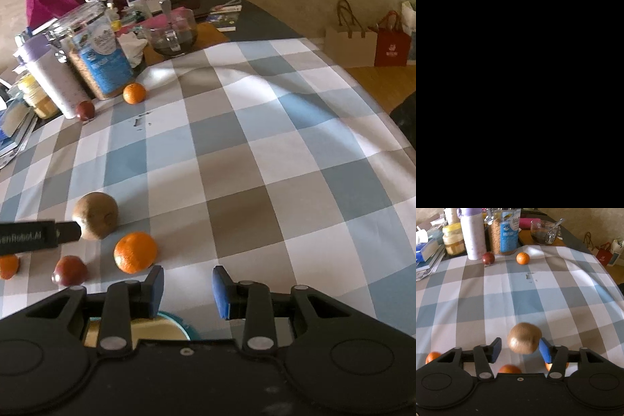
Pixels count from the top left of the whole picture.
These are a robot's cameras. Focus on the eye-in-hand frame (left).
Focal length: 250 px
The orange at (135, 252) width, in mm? 43 mm
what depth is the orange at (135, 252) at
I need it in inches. 9 in
